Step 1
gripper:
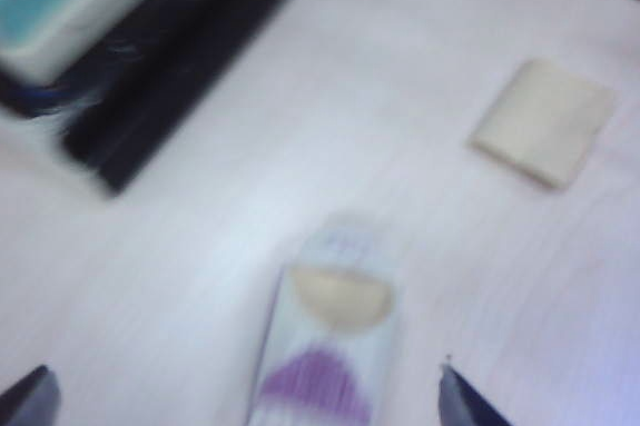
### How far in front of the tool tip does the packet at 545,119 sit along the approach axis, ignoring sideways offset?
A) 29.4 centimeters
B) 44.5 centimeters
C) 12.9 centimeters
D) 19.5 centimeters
D

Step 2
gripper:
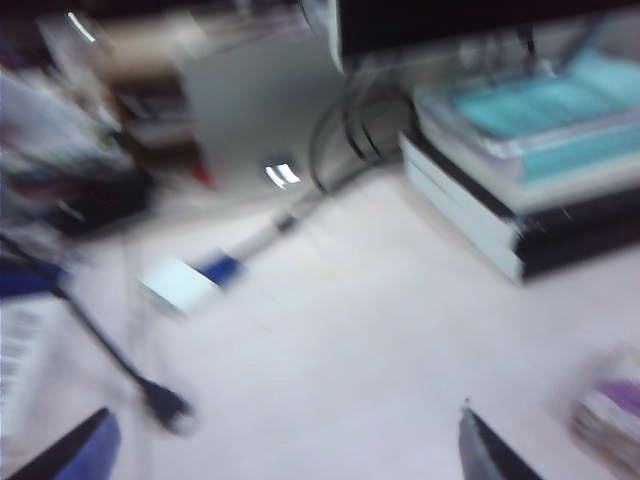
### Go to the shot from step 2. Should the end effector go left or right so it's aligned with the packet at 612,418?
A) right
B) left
A

